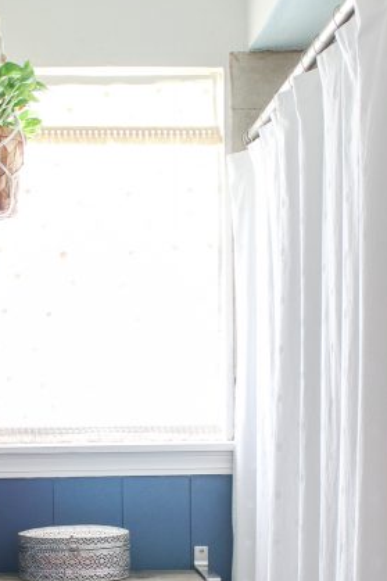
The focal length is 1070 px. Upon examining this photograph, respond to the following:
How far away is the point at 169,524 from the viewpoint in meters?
2.53

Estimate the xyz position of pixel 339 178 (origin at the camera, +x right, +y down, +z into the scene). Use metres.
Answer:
(0.23, -0.17, 1.72)

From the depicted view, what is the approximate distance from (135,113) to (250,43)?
0.32 metres

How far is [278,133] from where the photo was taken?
2.13 meters

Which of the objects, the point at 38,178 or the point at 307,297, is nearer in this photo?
the point at 307,297

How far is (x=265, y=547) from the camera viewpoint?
216cm

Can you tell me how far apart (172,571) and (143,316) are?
25.1 inches

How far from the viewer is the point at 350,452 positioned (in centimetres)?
157

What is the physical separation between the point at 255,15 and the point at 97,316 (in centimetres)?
80

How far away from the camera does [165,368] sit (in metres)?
2.67

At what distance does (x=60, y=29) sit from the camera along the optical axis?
2.66 m

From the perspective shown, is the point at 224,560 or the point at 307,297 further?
the point at 224,560

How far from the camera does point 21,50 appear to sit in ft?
8.70

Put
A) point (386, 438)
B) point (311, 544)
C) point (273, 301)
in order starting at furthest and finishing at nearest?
point (273, 301) > point (311, 544) > point (386, 438)

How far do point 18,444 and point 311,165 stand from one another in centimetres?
105

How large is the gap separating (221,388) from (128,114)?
0.72m

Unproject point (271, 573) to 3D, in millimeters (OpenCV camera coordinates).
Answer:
(151, 545, 2023)

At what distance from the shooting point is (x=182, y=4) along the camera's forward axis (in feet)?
8.89

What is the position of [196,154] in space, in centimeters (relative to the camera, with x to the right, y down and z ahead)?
(0, -33, 274)

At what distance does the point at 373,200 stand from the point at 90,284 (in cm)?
127

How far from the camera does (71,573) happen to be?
2.28 m

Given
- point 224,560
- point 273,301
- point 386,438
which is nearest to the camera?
point 386,438

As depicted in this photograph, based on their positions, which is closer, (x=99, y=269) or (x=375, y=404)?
(x=375, y=404)
